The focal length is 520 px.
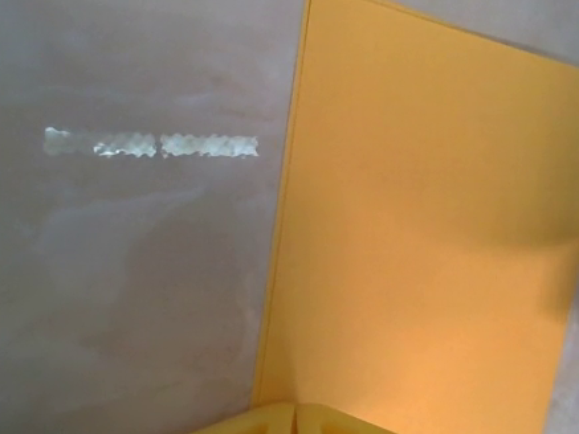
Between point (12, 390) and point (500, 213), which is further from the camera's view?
point (500, 213)

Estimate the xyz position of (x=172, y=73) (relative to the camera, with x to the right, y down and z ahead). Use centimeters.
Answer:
(-1.5, -1.8, 6.8)

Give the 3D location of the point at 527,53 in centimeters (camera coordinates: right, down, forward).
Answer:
(4.9, -3.4, 10.9)

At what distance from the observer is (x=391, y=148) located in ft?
0.303

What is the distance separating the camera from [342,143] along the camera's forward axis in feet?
0.281

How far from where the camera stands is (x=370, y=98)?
8.7 centimetres

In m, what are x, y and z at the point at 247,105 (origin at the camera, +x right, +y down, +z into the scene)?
(-0.006, -0.016, 0.075)

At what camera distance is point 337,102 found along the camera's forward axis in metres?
0.083

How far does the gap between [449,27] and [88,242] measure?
0.072m

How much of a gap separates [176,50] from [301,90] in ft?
0.066

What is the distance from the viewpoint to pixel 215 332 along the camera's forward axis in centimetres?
8.0

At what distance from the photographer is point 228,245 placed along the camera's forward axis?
78 millimetres

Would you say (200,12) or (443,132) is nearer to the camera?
(200,12)

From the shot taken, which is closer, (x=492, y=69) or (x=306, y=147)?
(x=306, y=147)

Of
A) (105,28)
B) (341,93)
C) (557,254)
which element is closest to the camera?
(105,28)

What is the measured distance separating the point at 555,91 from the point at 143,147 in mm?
95

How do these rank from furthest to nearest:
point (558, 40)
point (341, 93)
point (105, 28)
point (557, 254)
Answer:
point (557, 254) → point (558, 40) → point (341, 93) → point (105, 28)

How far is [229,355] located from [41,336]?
29 millimetres

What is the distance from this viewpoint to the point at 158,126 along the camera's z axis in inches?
2.67

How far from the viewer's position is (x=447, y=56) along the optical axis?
95 millimetres

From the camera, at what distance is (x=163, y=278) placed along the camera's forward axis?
73 mm
